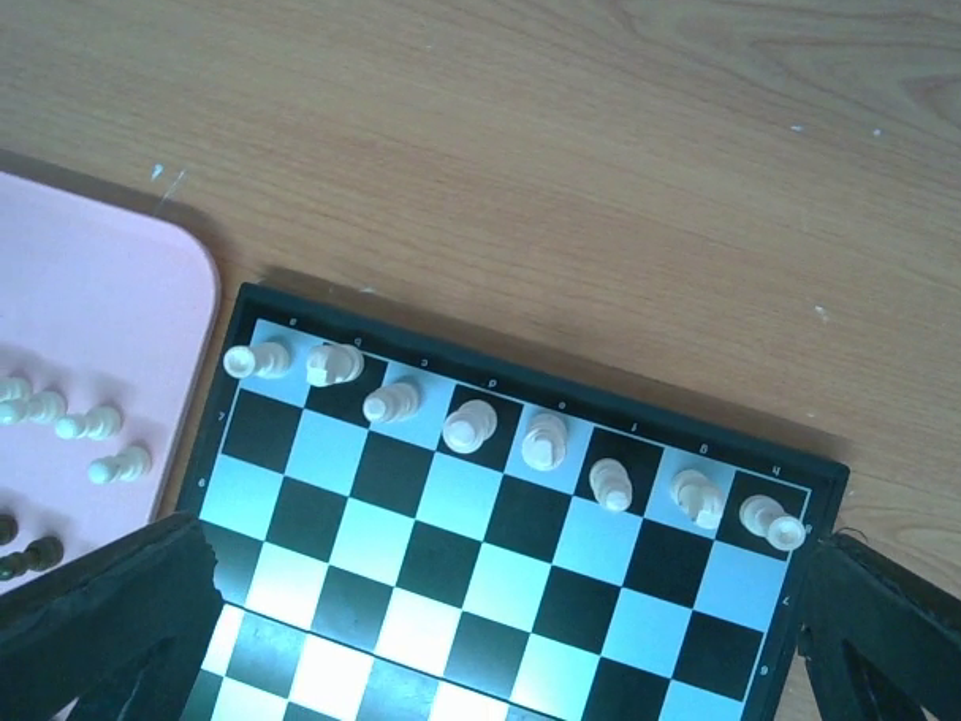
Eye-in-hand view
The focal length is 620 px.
**Question:** Which way is the board at (402, 577) from the fingertips, left or right, and how far? A rough figure will do.
**Answer:** left 2 inches

**Question:** Which way is the pink tray at (106, 286) from the fingertips, left or right, and how far? A rough figure will do.
**Answer:** left 8 inches

**Question:** To line the tool tip up with the board at (402, 577), do you move up or down in the image?
**Answer:** down

**Question:** How far in front of the tool tip does the board at (402, 577) sit along the approach axis, ignoring sideways offset? A rough figure will do.
**Answer:** ~5 inches

**Question:** After going 4 inches forward, am I still short of the pink tray at (106, 286)? Write 1 for yes and 0 for no.
**Answer:** 1

